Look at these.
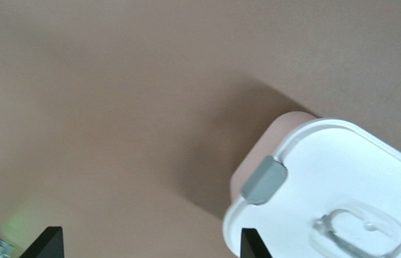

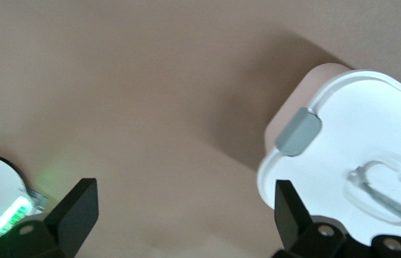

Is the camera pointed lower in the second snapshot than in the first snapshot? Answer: Yes
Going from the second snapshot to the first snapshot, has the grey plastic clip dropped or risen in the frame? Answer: Dropped
